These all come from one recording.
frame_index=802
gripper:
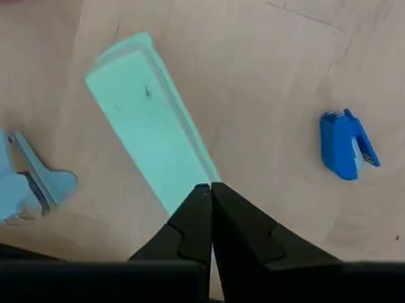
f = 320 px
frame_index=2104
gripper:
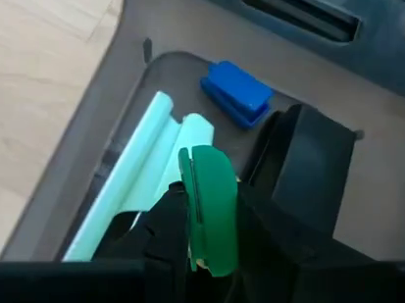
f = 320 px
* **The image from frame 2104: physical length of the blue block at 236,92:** 0.04 m
